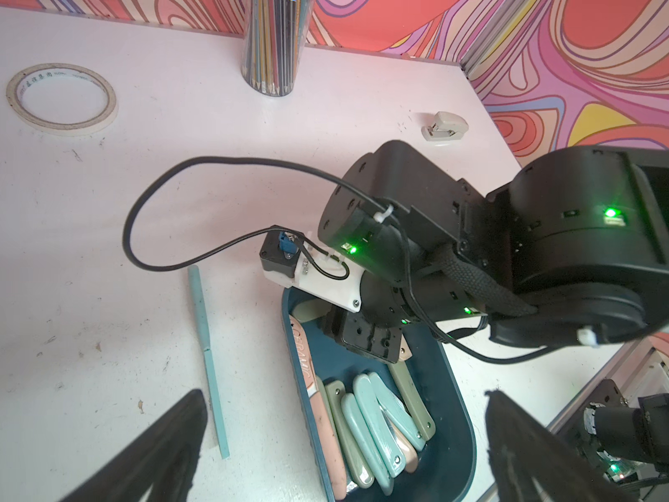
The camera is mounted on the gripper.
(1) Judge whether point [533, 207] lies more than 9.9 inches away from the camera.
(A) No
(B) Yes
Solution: A
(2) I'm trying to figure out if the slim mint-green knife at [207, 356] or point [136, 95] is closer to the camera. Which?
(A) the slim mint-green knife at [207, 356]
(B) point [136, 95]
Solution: A
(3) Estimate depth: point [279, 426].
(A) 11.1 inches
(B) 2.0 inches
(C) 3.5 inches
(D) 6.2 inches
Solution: A
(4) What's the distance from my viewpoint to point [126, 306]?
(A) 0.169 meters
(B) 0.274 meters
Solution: B
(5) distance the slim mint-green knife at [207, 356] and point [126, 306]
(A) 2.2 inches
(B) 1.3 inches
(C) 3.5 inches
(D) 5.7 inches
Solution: C
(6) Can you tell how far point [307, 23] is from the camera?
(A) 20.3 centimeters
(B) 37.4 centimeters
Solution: B
